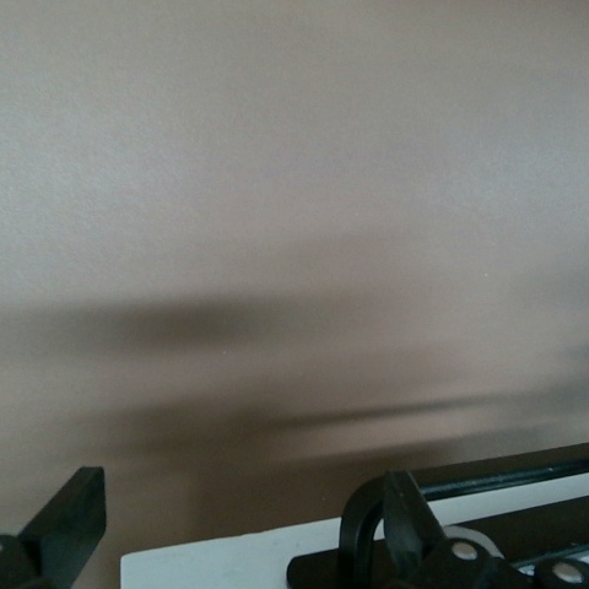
Query: To center the gripper on the handle at [542, 474], go left or right?
Result: right
Query: How far must the jaws travel forward to reach the level of the handle at [542, 474]? Give it in millimeters.
Result: 24
